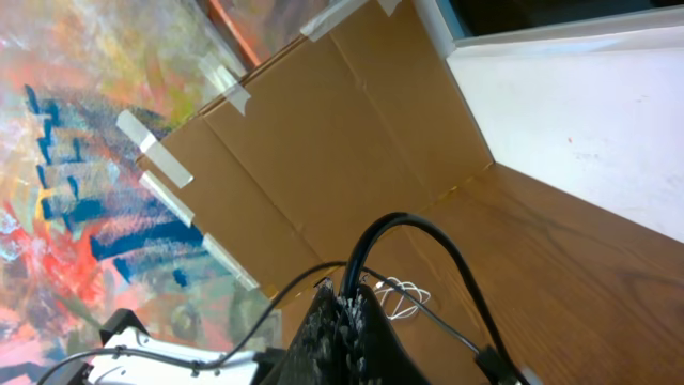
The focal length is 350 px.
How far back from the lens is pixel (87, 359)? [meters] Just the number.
0.347
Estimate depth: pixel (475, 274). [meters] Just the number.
0.762
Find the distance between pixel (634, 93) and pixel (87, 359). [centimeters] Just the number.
74.3
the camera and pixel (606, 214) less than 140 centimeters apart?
yes
